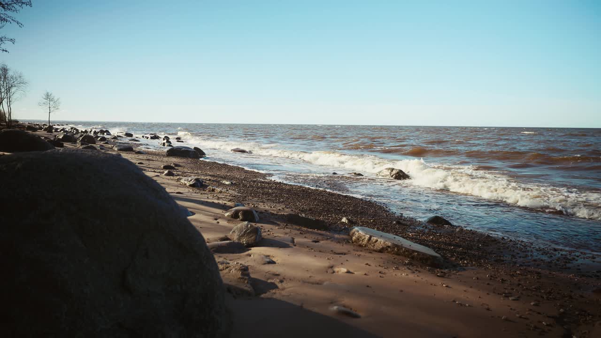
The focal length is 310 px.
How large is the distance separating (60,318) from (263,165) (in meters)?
15.6

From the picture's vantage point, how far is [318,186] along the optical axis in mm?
11164

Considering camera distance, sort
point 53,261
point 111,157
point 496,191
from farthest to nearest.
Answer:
point 496,191 → point 111,157 → point 53,261

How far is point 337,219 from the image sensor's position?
6734 millimetres

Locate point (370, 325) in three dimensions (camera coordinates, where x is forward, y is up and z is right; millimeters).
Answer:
(2713, -1383, 616)

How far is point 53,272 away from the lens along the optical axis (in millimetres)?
1588

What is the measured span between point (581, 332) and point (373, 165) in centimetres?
1387

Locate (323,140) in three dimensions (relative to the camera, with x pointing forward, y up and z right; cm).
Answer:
(3641, 337, 270)

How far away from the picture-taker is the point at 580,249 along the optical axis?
231 inches

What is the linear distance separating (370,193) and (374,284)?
705 cm

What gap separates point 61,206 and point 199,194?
5.91 metres

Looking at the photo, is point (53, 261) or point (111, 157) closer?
point (53, 261)

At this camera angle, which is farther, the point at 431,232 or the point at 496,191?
the point at 496,191

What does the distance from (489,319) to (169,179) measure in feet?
28.5

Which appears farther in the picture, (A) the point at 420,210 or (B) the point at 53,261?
(A) the point at 420,210

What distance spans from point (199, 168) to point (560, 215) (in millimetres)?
12776

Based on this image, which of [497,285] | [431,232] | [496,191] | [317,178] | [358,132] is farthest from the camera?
[358,132]

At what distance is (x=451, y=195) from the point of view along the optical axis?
34.9 feet

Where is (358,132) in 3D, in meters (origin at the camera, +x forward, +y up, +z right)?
(60.53, 7.26, 11.34)

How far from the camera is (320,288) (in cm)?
328

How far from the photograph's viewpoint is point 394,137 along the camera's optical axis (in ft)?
131

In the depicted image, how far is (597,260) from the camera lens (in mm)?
5301

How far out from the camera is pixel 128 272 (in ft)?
5.81
